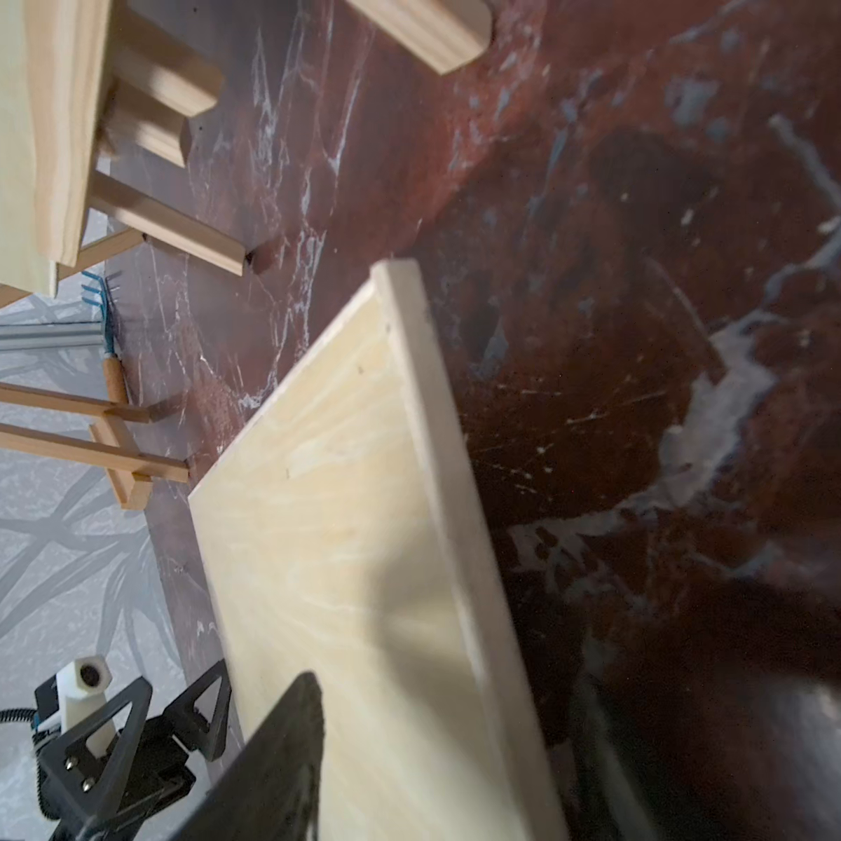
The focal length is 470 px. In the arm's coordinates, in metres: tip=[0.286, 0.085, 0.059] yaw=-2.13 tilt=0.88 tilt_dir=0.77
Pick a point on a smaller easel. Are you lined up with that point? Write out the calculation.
Smaller easel: at (150, 468)
Going straight down, the gripper lands at: (585, 594)
Error right in the image: about -0.440 m
Error up in the image: about -0.088 m (measured parallel to the ground, though from here the point appears above the landing spot)
Image right, in the arm's axes = (cos(yaw), sin(yaw)) = (cos(-2.13), sin(-2.13)) = (-0.531, -0.848)
Image up, in the arm's axes = (-sin(yaw), cos(yaw)) = (0.848, -0.531)
Move = error right * image right + error up * image up = -0.440 * (-0.531, -0.848) + (-0.088) * (0.848, -0.531) = (0.159, 0.420) m
New position = tip + move = (0.286, 0.085) + (0.159, 0.420) = (0.445, 0.505) m
Distance to move = sqrt(0.159^2 + 0.420^2) = 0.449 m
Lined up (within 0.02 m)? 0.449 >= 0.02, so no
